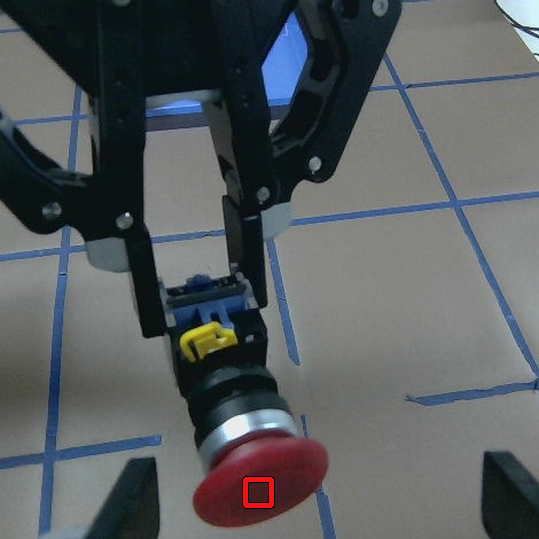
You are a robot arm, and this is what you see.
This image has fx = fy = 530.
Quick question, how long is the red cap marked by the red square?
1.7 inches
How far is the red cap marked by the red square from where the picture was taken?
6.5 inches
